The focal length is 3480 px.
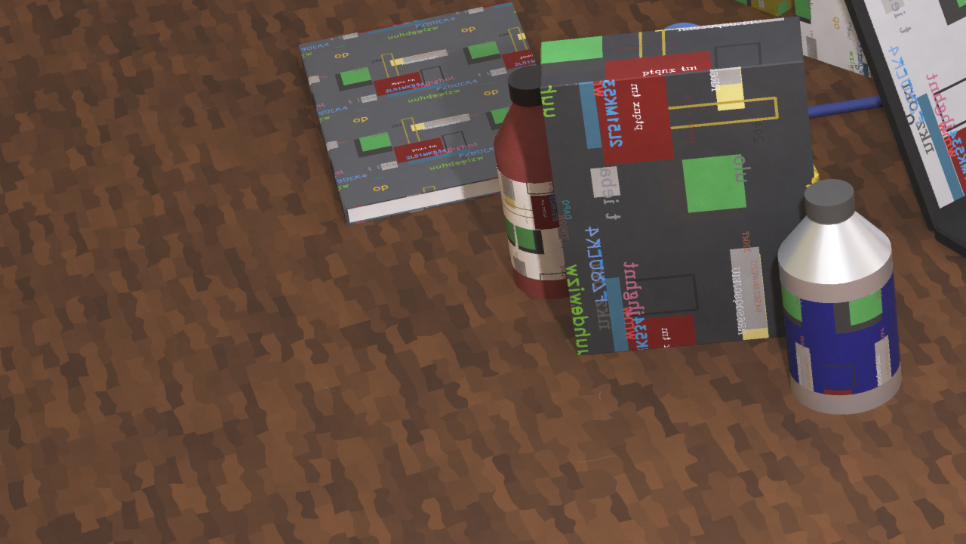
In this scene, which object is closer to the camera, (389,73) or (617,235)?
(617,235)

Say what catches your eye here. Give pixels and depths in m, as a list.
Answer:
- box (677, 179): 2.178 m
- book (416, 109): 2.512 m

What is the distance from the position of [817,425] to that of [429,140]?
44.0 cm

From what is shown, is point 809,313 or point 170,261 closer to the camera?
point 809,313

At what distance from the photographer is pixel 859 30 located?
2280 mm

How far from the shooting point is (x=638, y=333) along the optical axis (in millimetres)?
2245

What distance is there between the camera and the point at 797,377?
2.17 meters

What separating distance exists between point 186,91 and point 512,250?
398 millimetres

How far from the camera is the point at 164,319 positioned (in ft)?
7.73

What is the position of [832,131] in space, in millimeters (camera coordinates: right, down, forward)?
(245, -98, 2440)

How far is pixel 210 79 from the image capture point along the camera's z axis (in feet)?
8.58

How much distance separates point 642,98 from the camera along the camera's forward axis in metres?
2.15

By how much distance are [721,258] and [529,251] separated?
5.88 inches

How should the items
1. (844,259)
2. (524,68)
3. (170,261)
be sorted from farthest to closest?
1. (170,261)
2. (524,68)
3. (844,259)

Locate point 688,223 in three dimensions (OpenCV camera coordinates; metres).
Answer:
(0.130, -0.031, 2.196)

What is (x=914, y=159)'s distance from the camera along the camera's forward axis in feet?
7.54

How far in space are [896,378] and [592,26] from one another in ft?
1.74

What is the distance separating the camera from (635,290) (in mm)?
2226
